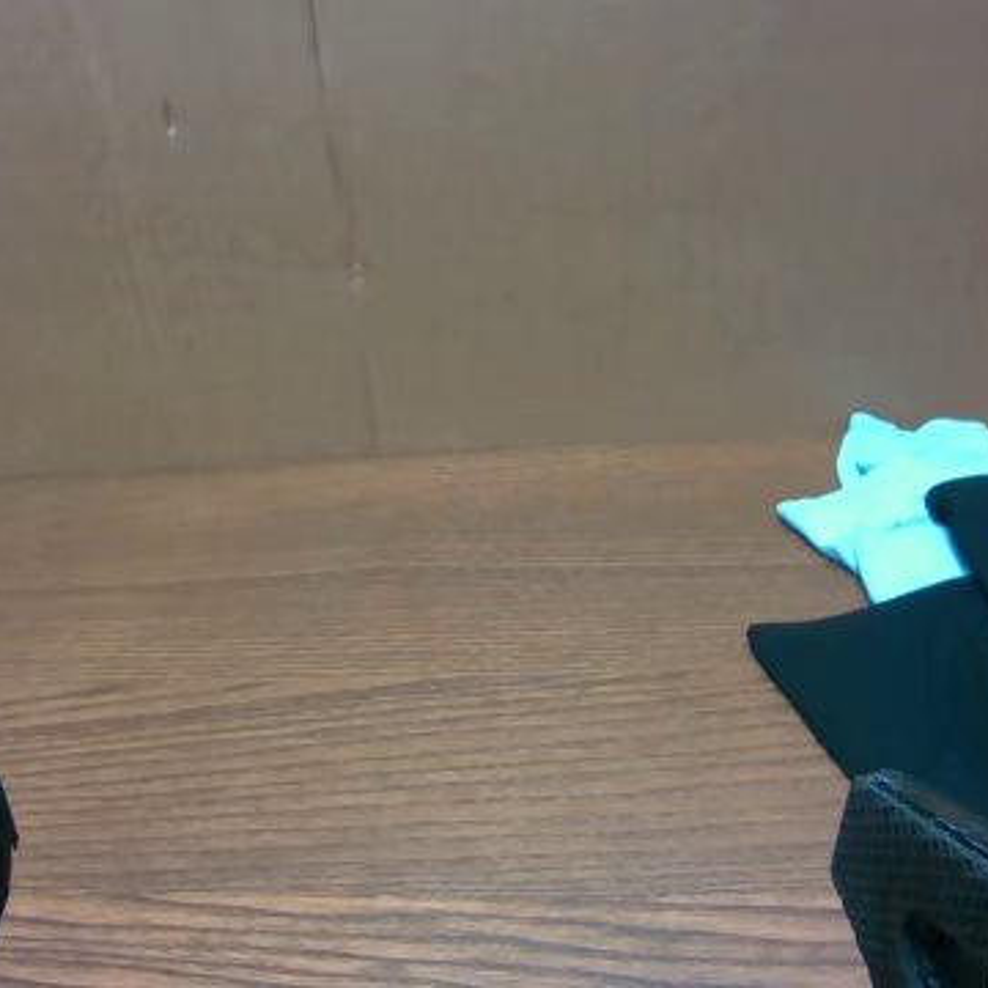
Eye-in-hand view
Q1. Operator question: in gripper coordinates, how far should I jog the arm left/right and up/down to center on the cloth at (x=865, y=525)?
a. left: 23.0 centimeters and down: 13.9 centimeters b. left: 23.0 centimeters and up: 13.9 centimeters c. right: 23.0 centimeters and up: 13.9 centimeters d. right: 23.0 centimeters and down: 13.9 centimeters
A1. d. right: 23.0 centimeters and down: 13.9 centimeters

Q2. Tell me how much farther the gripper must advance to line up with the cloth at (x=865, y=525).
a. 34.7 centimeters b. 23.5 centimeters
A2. a. 34.7 centimeters

